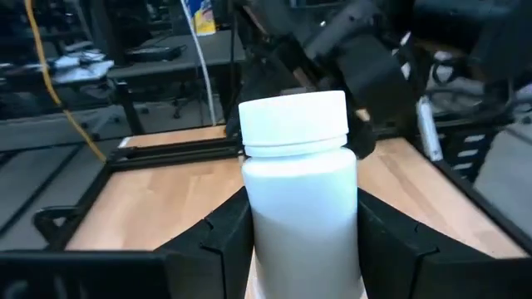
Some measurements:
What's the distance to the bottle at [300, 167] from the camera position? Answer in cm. Roughly 7.8 cm from the viewpoint.
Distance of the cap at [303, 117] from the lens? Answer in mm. It's roughly 77 mm from the lens.
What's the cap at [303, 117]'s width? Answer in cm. About 1.4 cm.
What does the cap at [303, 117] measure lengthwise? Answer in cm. 3.3 cm, roughly.
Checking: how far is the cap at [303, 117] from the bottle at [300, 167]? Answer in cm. Close to 1.4 cm.
